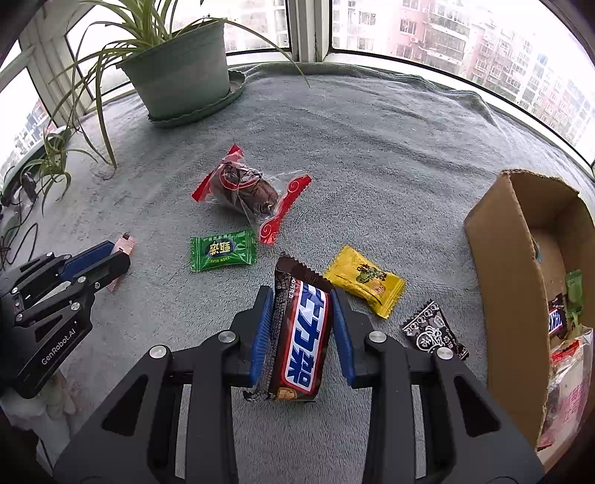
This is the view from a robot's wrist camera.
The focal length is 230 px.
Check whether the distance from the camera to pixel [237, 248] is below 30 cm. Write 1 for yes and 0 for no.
1
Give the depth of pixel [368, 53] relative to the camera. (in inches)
Approximately 11.3 in.
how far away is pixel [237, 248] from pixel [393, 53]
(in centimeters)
About 40.3 cm.
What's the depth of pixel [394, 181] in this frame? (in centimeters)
The depth is 17.5 cm.
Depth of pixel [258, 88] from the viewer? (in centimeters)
It's 26.9 cm away.
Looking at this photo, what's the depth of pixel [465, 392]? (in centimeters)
That's 4.5 cm.
